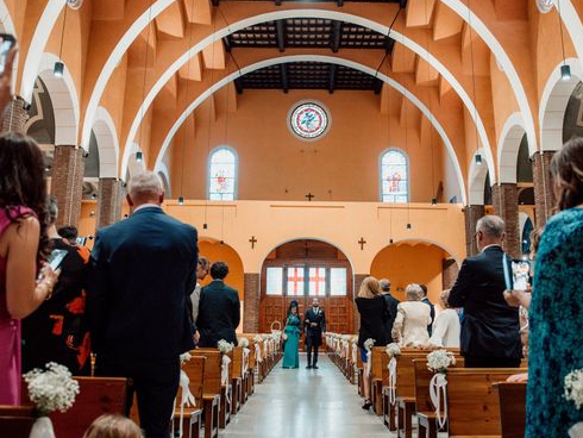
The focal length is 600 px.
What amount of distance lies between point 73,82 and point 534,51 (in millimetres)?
9700

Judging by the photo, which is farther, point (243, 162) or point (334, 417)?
point (243, 162)

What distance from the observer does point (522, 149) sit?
16260mm

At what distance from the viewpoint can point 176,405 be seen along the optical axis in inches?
189

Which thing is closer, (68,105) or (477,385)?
(477,385)

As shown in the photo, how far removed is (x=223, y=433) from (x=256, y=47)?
51.1 ft

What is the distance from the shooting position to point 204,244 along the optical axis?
21916 millimetres

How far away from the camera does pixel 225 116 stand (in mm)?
23160

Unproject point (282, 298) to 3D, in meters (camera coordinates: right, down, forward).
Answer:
(-0.32, 2.85, 21.70)

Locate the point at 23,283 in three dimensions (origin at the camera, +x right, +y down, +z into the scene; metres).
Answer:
(-0.88, 0.21, 1.98)

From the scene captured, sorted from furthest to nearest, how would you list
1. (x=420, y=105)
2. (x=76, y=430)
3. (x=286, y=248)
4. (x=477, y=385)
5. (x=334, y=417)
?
(x=286, y=248) > (x=420, y=105) > (x=334, y=417) > (x=477, y=385) > (x=76, y=430)

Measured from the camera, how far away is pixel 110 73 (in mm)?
13252

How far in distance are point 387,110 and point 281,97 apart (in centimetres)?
417

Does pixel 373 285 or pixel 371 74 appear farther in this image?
pixel 371 74

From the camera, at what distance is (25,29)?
9.75 m

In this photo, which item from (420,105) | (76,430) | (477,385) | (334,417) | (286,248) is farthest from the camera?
(286,248)

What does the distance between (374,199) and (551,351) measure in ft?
68.3

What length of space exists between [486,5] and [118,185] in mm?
9743

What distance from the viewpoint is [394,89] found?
22.3 m

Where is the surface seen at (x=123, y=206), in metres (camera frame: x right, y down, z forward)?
(-5.19, -0.39, 18.58)

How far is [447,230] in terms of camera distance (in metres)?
19.1

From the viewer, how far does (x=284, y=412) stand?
7422 mm

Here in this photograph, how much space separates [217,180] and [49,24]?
13.0 m
